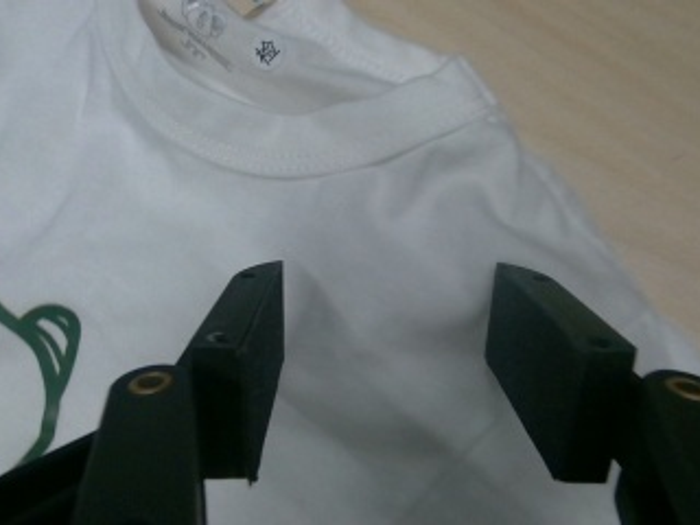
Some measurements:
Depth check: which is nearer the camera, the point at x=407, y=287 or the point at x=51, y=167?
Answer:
point at x=407, y=287
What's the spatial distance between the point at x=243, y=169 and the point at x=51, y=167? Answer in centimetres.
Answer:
5.5
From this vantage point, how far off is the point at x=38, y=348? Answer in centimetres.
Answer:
10.8
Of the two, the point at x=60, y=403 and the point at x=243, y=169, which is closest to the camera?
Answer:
point at x=60, y=403
